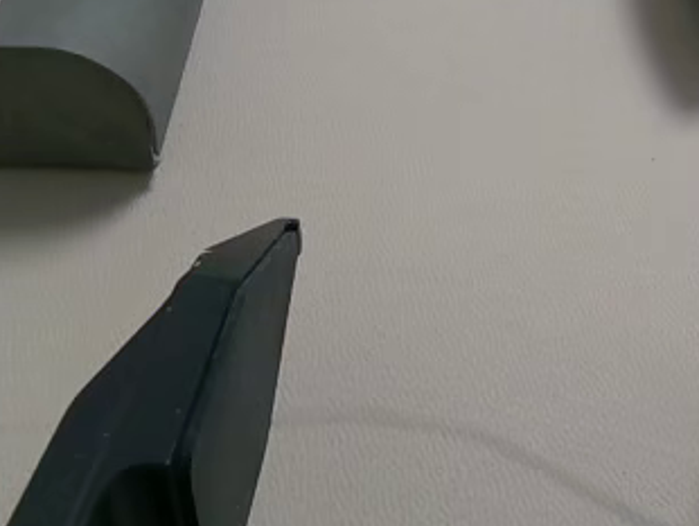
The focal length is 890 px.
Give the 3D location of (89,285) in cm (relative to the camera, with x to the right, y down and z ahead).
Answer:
(-4.0, 0.3, 14.5)

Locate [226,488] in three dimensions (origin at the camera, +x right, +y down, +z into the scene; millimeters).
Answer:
(-13, 23, 96)

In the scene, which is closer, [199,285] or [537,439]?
[199,285]

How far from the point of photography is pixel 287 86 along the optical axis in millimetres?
169

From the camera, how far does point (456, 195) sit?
0.15m

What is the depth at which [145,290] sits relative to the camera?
0.473 ft

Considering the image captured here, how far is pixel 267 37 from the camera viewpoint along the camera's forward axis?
0.583 ft

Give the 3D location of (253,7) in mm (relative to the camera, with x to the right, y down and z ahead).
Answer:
(-19, -52, 183)

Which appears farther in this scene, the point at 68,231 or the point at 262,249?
the point at 68,231

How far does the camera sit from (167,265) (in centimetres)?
14.7

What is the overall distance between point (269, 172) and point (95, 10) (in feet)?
0.12

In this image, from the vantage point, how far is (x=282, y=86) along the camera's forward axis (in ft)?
0.56

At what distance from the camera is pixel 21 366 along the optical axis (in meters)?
0.14

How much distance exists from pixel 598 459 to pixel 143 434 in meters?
0.07

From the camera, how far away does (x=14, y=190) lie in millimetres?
156

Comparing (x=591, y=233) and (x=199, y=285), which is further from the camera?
(x=591, y=233)

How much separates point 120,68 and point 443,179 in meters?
0.06

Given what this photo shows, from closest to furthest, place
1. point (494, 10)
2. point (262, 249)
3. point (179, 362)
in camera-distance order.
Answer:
point (179, 362) → point (262, 249) → point (494, 10)

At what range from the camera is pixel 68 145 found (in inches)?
5.99

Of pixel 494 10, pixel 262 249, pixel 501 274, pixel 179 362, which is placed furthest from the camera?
pixel 494 10

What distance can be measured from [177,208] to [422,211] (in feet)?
0.14
